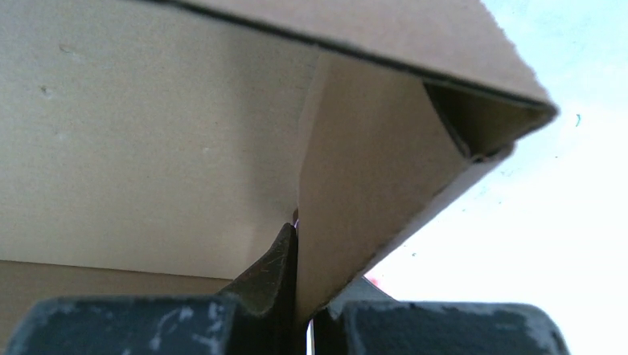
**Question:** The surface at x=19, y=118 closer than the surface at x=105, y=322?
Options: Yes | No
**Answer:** No

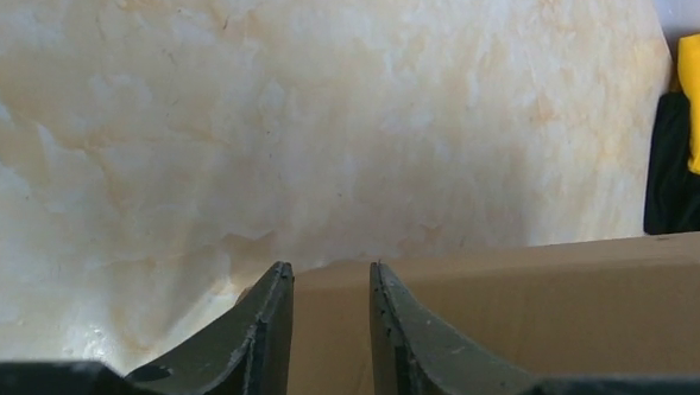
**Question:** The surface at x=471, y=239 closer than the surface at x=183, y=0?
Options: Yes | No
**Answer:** No

